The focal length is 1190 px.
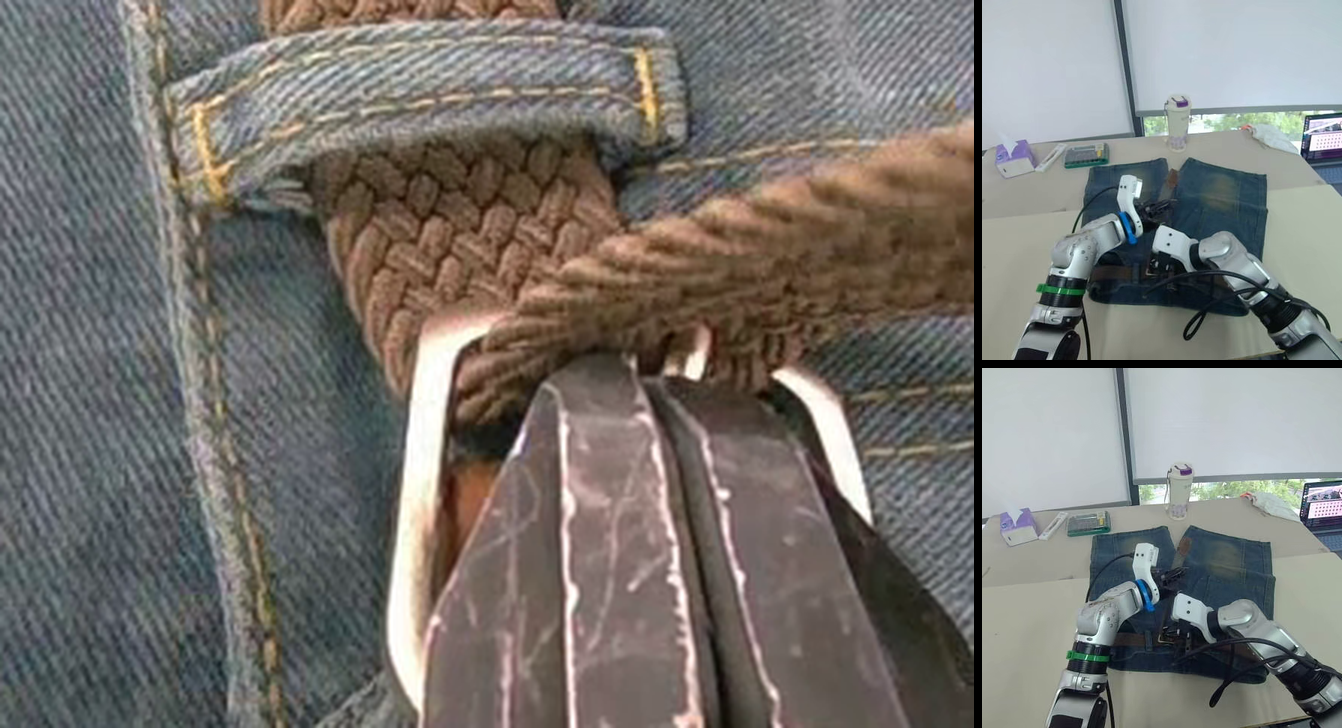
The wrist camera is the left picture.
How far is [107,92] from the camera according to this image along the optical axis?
0.401ft

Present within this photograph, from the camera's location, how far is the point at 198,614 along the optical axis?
104 mm

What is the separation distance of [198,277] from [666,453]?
0.056 m

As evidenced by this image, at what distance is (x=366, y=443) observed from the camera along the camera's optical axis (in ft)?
0.357

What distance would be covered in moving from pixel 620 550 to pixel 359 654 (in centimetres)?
4.1

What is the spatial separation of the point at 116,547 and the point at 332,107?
0.140 ft

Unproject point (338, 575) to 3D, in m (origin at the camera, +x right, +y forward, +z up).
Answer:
(-0.012, 0.104, -0.018)

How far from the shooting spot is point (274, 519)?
106 mm

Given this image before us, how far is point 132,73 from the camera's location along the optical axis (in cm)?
12.1

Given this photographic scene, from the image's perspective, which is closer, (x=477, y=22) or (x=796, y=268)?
(x=796, y=268)

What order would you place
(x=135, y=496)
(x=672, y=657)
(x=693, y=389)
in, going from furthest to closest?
(x=135, y=496)
(x=693, y=389)
(x=672, y=657)

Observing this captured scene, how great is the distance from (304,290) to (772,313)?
0.157 feet

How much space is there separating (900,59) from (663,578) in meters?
0.084

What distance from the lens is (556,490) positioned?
2.84 inches

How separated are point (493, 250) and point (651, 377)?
0.022m

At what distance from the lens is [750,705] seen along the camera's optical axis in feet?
0.202

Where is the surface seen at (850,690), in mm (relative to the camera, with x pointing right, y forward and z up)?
(19, 62, -17)

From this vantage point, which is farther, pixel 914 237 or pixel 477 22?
pixel 477 22

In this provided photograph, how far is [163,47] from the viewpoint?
0.120 meters

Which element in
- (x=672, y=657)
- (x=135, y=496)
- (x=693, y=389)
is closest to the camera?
(x=672, y=657)

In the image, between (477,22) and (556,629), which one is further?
(477,22)

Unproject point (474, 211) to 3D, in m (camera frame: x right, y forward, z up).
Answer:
(-0.001, 0.109, 0.014)

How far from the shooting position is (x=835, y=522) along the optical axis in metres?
0.071
